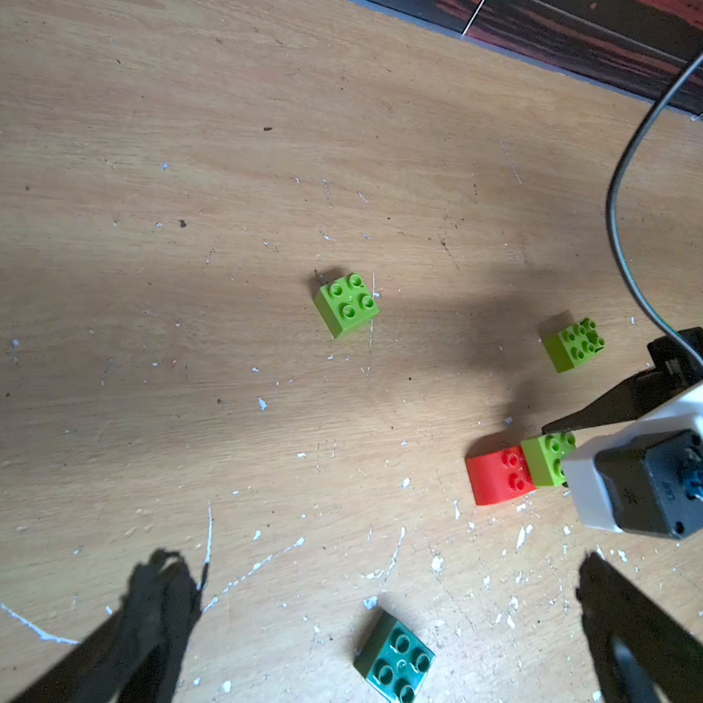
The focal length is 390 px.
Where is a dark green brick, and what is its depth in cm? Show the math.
Location: (394, 657)
Endpoints: (365, 643), (426, 676)
Apparent size = sqrt((426 - 365)^2 + (676 - 643)^2) = 69 px
Real size: about 3.8 cm
Distance = focal length * real size / apparent size = 390 * 3.8 / 69 = 21.5 cm
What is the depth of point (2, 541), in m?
0.186
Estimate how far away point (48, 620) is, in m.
0.185
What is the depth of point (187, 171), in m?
0.271
